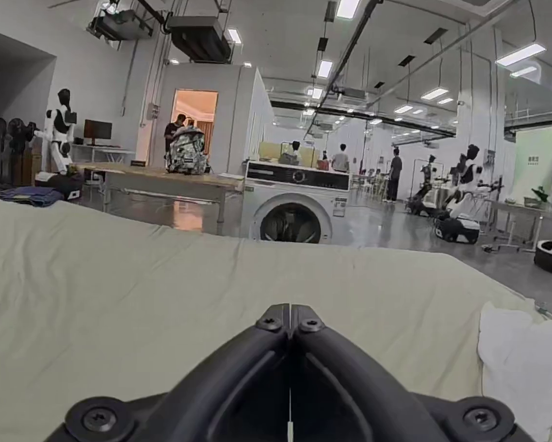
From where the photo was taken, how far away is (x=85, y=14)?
3847 millimetres

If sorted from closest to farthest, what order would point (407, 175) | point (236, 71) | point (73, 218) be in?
point (73, 218), point (236, 71), point (407, 175)

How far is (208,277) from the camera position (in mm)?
654

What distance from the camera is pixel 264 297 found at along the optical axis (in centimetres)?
59.1

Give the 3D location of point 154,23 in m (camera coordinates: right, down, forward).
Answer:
(-2.947, -4.490, 4.896)

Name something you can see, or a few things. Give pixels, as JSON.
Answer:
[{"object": "white cloth", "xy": [528, 358]}]

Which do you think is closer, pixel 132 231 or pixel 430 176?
pixel 132 231

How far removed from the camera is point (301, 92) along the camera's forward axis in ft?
24.685

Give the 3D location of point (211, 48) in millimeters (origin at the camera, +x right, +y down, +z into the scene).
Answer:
(-1448, -3685, 5075)

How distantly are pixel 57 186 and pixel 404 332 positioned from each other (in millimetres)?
4047

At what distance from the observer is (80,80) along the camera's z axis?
4.106 m

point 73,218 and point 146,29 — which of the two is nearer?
point 73,218

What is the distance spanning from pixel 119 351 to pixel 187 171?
1.235 m

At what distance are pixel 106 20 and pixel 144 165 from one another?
197.60 inches

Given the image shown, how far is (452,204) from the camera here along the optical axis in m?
3.832

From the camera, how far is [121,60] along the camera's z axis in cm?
515.1

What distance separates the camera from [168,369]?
13.47 inches

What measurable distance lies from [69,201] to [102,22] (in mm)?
3973
